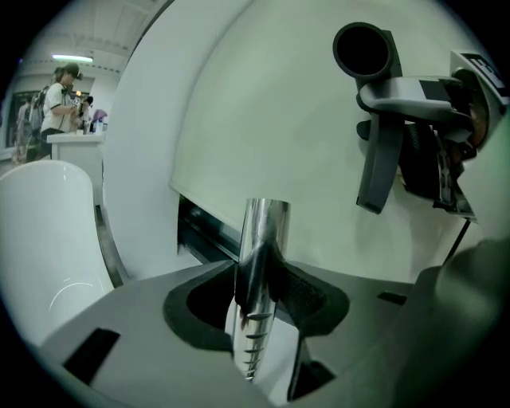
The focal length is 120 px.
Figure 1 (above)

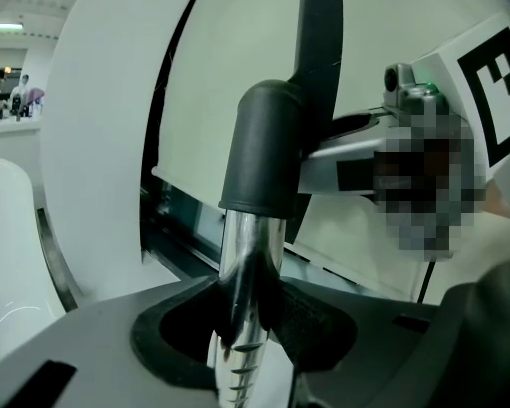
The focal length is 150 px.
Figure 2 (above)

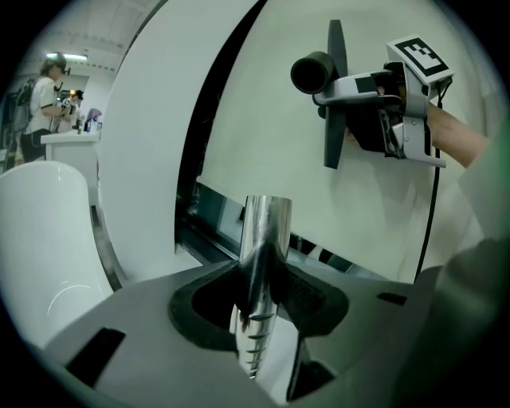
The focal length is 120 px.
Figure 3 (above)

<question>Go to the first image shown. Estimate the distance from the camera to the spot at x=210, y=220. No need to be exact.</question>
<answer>629 mm.</answer>
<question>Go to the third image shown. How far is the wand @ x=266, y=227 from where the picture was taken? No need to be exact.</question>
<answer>61 mm.</answer>
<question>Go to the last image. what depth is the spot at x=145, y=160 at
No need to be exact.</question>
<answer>208 mm.</answer>
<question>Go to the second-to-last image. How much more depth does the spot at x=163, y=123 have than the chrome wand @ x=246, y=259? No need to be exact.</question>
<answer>195 mm.</answer>
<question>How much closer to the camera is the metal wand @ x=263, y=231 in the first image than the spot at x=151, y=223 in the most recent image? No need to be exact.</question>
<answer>213 mm.</answer>
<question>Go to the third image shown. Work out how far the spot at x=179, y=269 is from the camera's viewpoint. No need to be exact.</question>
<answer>376 mm.</answer>
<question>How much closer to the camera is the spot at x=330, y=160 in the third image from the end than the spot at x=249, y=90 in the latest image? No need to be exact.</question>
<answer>50 mm.</answer>
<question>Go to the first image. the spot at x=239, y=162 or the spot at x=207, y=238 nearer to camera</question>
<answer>The spot at x=239, y=162.</answer>
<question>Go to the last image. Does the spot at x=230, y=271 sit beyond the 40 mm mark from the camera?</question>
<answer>Yep.</answer>
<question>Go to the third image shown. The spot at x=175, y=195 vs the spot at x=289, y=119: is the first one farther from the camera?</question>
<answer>Yep.</answer>
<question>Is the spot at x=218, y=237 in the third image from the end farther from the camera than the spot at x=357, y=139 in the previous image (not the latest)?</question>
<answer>Yep.</answer>
